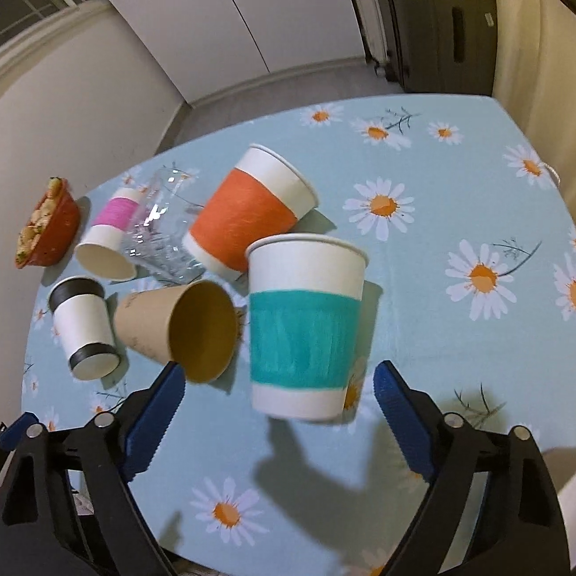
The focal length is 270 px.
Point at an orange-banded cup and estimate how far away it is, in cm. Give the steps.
Location: (250, 217)
Endpoints: (204, 265), (292, 166)
Apparent size = √((292 - 204)² + (265 - 166)²) = 132 px
Real size ≈ 9.0 cm
Distance from the camera = focal length · real size / apparent size = 270 · 9.0 / 132 = 18.4 cm
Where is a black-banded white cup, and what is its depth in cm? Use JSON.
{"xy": [83, 328], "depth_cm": 21.1}
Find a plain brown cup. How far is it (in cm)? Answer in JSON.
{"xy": [188, 328], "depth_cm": 18.4}
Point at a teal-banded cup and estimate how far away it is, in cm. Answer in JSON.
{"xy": [303, 328], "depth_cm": 12.8}
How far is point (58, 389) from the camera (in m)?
0.273
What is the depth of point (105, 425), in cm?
6.5
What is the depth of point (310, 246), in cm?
13.2
